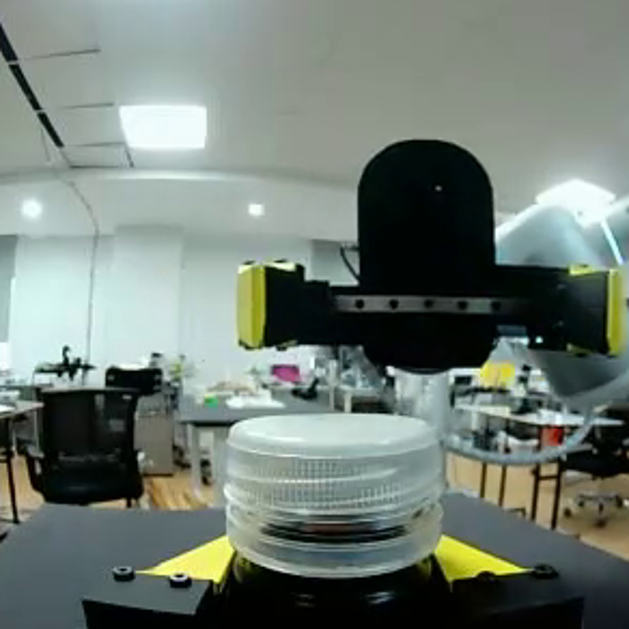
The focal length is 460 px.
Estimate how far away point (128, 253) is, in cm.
384.1
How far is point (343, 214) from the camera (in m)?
3.776
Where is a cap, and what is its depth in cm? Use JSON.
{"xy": [334, 494], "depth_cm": 7.6}
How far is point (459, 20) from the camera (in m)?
1.515
